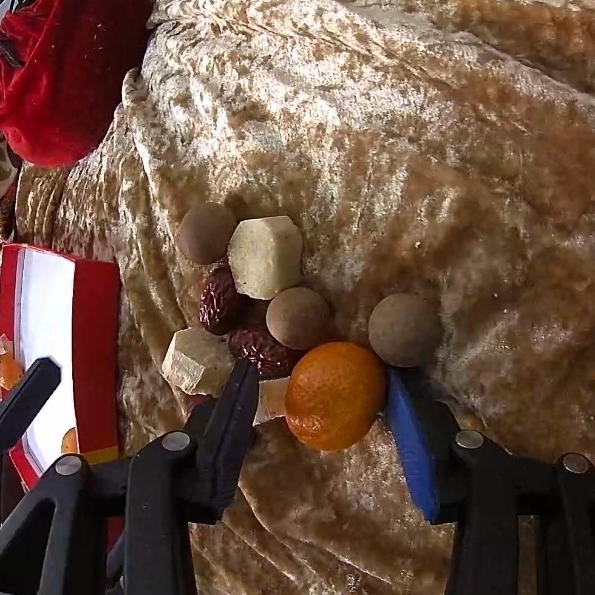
From this view, does the orange at (x=336, y=391) appear narrower than 0.072 m?
Yes.
Move the red velvet pouch, not the camera: which way, horizontally, gets it centred in the image?
right
Across the image, toward the orange at (x=336, y=391), which way does the red velvet pouch need to go? Left or right?
right
Vertically in the frame, which direction is the orange at (x=336, y=391) from the red velvet pouch: down or up?
down
When the red velvet pouch is moved over to the orange at (x=336, y=391), does it end up farther from the camera or closer to it?
closer
